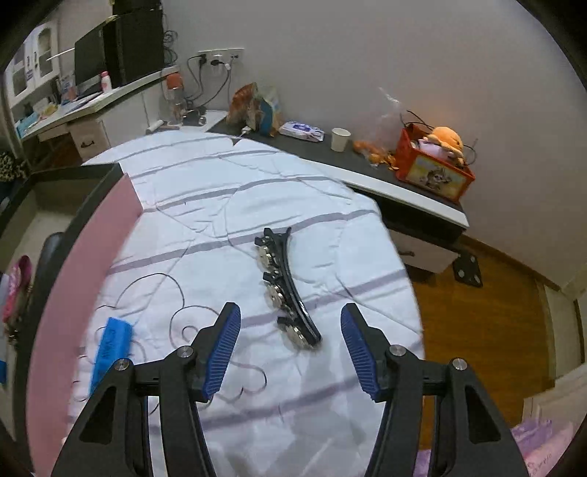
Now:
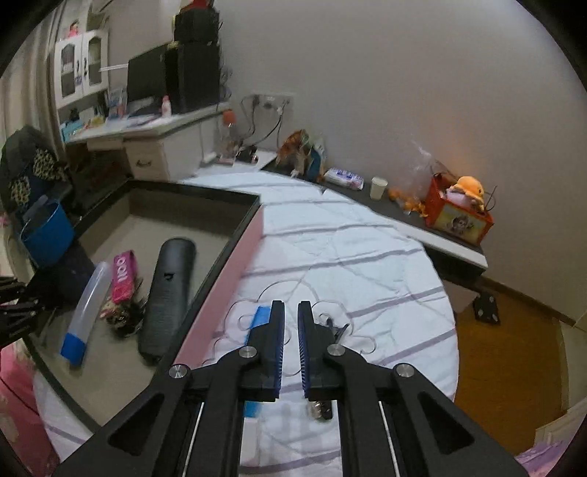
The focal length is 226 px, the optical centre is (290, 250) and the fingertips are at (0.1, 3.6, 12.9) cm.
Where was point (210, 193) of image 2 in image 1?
[84, 172]
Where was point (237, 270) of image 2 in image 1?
[101, 264]
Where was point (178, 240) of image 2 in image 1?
[55, 236]
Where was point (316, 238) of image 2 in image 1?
[204, 206]
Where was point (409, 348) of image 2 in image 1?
[330, 385]
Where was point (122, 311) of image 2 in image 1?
[10, 329]
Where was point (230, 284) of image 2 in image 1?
[89, 285]
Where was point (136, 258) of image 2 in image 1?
[31, 263]
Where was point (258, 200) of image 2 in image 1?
[116, 170]
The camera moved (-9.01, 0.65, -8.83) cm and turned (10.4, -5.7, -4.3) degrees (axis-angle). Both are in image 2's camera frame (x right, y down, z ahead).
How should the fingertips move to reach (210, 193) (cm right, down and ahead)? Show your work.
Same point in image 1: (84, 172)
Lens distortion: too large to triangulate
Depth by eye: about 26.5 cm
Right of the camera: about -10.1 cm
Down from the camera: about -7.2 cm
From the fingertips = (right, down, depth) - fingertips = (-10.1, -7.2, 26.5) - (0.1, 3.6, 12.9) = (-10.2, -10.8, 13.6) cm
Would closing now pinch that exact spot? no
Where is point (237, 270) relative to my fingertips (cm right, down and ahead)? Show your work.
Same point in image 1: (101, 264)
Lens distortion: too large to triangulate
Depth by eye: about 22.6 cm
Right of the camera: about -5.5 cm
Down from the camera: about 2.0 cm
From the fingertips = (right, down, depth) - fingertips = (-5.5, 2.0, 22.6) - (0.1, 3.6, 12.9) = (-5.6, -1.6, 9.7) cm
Would closing now pinch that exact spot? no
